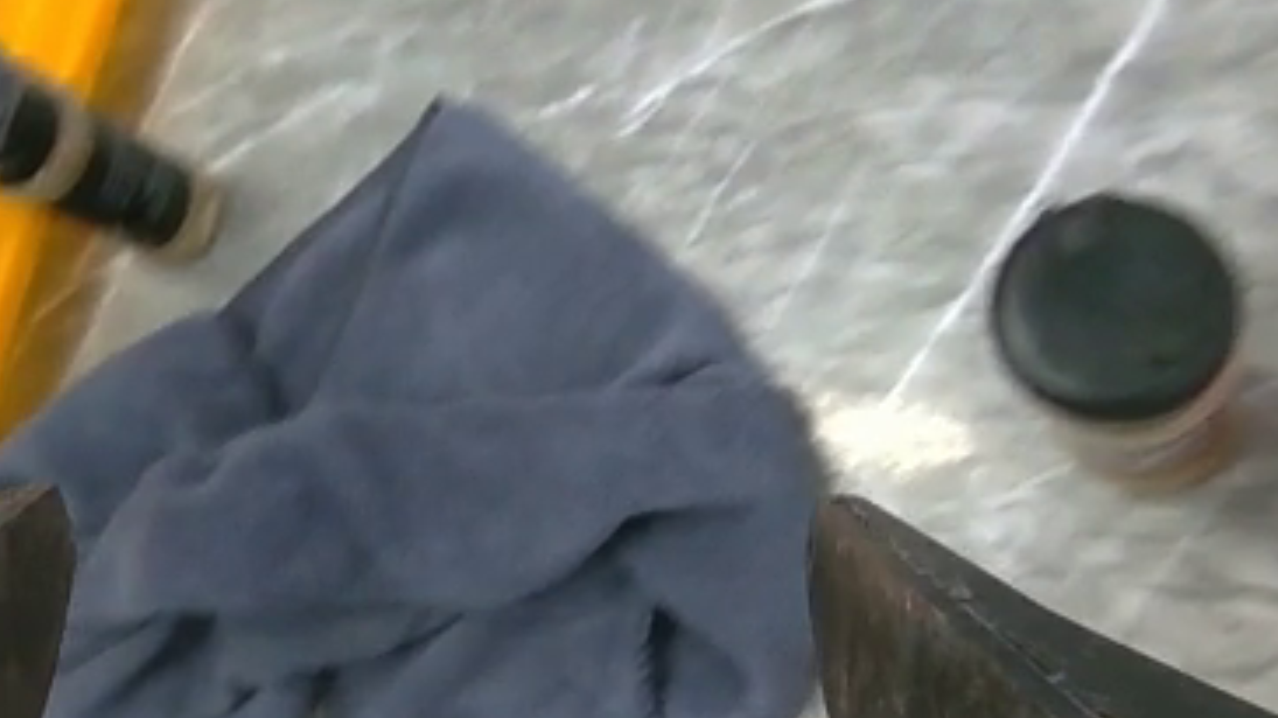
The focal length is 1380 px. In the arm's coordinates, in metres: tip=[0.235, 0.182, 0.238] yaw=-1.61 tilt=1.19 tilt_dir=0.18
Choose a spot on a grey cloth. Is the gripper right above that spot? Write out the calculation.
Grey cloth: pixel (463, 495)
Going straight down, the gripper lands at: (903, 637)
Gap right in the picture: about -0.108 m
Gap up in the picture: about 0.039 m
Picture right, in the arm's axes = (cos(yaw), sin(yaw)) = (cos(-1.61), sin(-1.61)) = (-0.039, -0.999)
Picture up, in the arm's axes = (-sin(yaw), cos(yaw)) = (0.999, -0.039)
Move = gap right * picture right + gap up * picture up = -0.108 * (-0.039, -0.999) + 0.039 * (0.999, -0.039) = (0.043, 0.106) m
New position = tip + move = (0.235, 0.182) + (0.043, 0.106) = (0.278, 0.288) m
Length of the move = sqrt(0.043^2 + 0.106^2) = 0.114 m
Lined up (within 0.02 m)? 0.114 >= 0.02, so no
